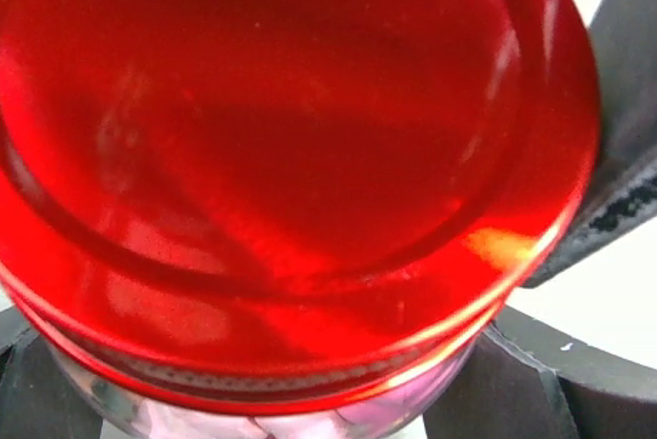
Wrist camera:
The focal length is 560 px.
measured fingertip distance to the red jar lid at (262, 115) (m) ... 0.098
